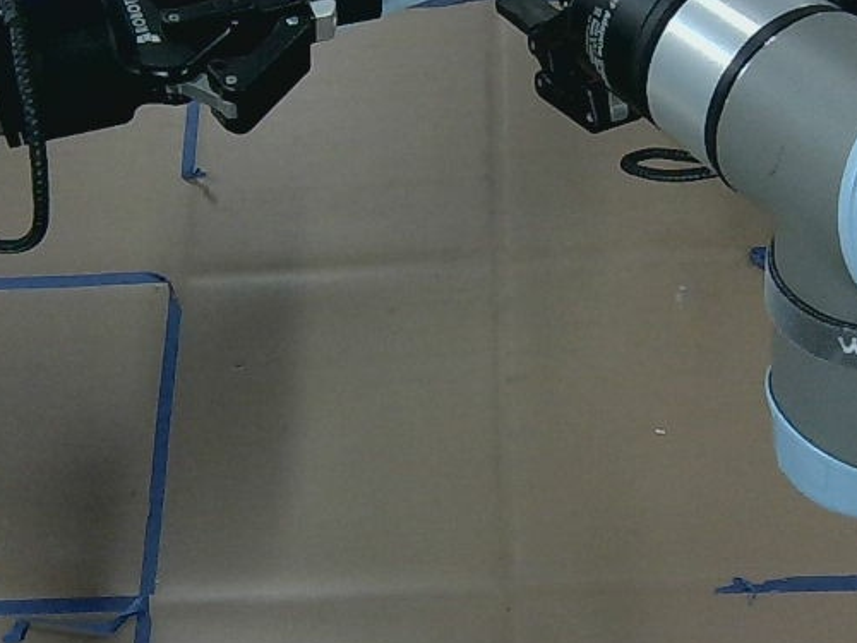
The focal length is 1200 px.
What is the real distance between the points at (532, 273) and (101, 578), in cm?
36.5
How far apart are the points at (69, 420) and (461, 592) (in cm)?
31.0
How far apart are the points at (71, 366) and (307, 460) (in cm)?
19.3
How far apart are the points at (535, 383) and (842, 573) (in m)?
0.24
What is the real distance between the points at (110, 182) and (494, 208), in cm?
30.3
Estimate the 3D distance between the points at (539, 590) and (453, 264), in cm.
24.7
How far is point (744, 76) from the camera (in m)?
0.42
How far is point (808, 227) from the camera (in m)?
0.40
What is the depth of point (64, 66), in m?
0.51
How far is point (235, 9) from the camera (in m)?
0.54
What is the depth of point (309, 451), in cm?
83.2
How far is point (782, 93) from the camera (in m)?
0.40
